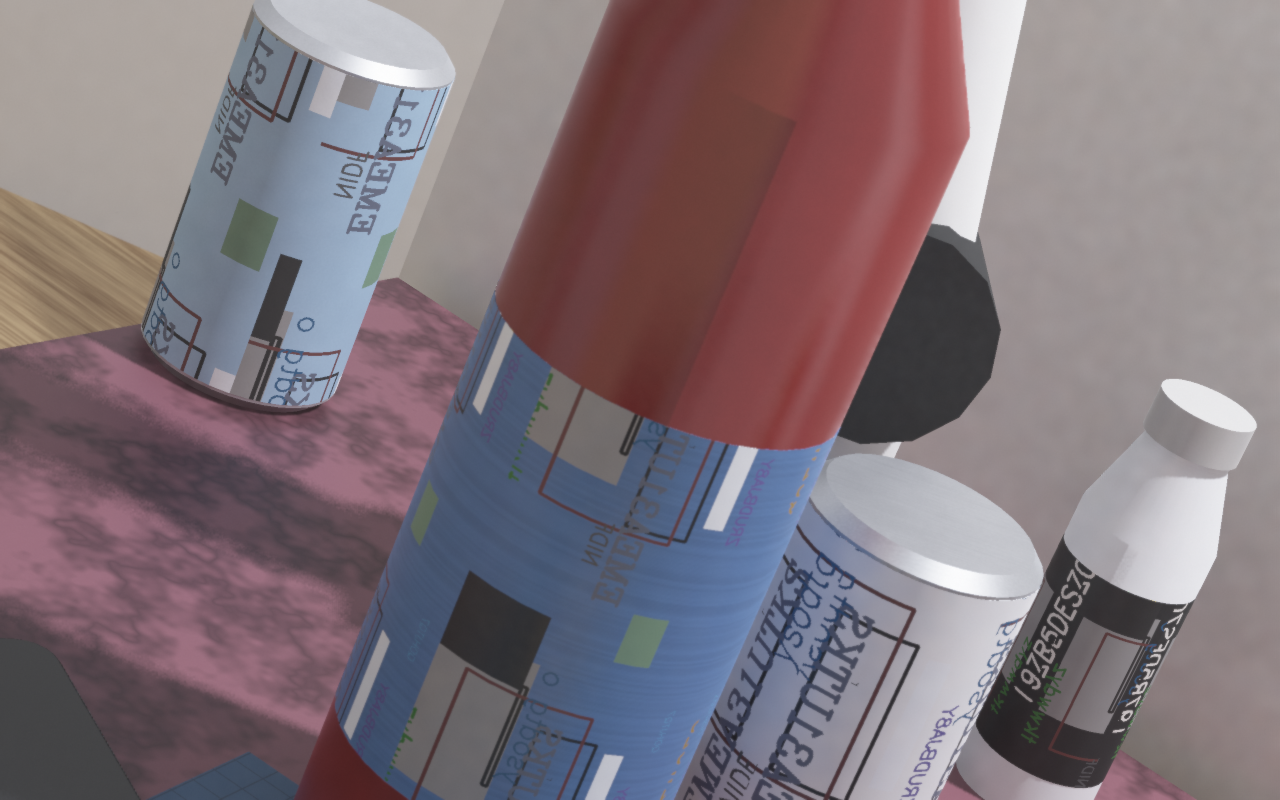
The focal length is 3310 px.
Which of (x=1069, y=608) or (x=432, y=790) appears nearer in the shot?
(x=432, y=790)

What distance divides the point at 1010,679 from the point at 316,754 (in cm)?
25.4

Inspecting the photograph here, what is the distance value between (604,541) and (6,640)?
18.2 centimetres

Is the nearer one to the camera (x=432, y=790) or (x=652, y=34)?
(x=652, y=34)

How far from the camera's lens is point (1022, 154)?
107.3cm

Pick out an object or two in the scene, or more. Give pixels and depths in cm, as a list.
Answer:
- can (296, 200): 101.2 cm

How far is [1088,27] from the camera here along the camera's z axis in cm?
105.5

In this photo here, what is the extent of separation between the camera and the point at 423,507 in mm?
786

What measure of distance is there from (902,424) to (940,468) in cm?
21.1

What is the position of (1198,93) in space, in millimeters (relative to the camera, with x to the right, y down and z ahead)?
(175, -96, 1038)

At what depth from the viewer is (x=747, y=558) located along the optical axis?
77.0 cm

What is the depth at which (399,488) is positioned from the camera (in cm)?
103.4

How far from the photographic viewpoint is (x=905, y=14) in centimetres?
72.3

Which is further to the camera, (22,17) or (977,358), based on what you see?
(22,17)

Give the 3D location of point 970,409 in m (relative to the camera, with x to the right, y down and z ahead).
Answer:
(0.110, 0.003, 1.096)

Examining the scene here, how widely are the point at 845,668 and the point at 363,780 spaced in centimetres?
12.5

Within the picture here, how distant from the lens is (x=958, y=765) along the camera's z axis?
100.5 centimetres

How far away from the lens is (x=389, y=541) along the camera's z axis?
99.8 centimetres
